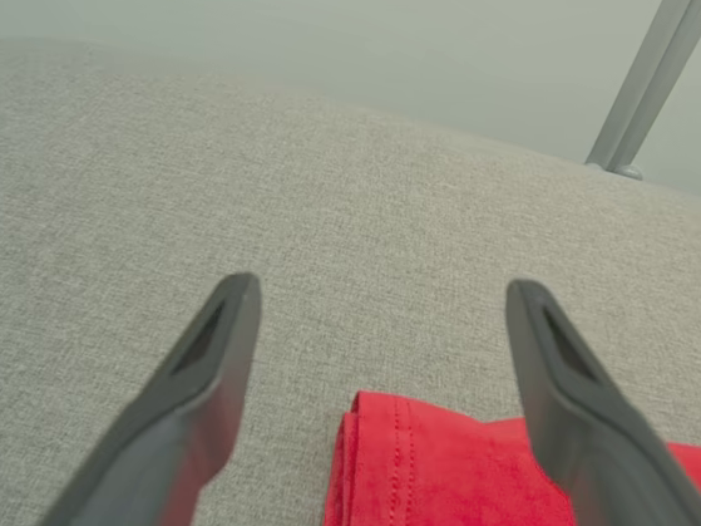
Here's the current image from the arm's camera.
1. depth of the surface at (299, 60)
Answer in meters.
0.730
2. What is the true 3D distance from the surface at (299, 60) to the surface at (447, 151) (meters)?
0.376
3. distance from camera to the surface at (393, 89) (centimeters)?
74.0
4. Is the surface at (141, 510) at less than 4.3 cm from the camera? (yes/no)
no
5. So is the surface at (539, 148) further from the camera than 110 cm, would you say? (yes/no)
no
